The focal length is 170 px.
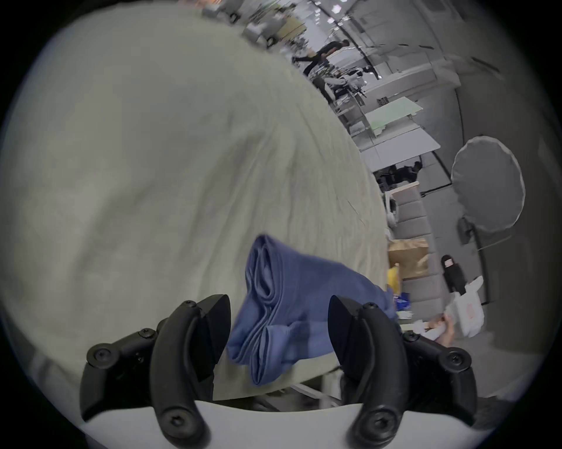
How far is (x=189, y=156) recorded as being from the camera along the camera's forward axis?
0.121m

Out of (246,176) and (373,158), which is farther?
(373,158)

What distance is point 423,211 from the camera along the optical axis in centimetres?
102.8

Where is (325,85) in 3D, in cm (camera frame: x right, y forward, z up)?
(100.7, 279.5, 315.4)

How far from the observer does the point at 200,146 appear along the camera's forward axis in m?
0.131

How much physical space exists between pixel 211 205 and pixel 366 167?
1.162 m

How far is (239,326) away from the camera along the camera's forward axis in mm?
116

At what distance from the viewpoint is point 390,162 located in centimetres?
250.7

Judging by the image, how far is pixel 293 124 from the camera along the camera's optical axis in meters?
0.294

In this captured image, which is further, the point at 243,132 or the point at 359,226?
the point at 359,226

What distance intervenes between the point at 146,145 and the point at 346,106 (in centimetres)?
458.4

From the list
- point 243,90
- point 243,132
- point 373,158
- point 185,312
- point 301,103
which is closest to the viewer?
point 185,312

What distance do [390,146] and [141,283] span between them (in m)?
3.939

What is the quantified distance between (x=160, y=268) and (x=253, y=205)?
101mm

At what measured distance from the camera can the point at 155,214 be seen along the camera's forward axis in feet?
0.301

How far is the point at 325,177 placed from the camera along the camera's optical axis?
0.328 m

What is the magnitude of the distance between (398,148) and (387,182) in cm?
118.6

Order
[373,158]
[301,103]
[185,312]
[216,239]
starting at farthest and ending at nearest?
[373,158]
[301,103]
[216,239]
[185,312]

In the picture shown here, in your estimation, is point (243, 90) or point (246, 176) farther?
point (243, 90)

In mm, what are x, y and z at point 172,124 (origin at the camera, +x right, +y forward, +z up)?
(-99, 112, 92)

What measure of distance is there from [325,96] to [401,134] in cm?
189.7

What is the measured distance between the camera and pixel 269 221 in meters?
0.172

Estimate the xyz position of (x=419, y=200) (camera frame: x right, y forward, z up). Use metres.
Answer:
(1.177, 1.080, 0.215)
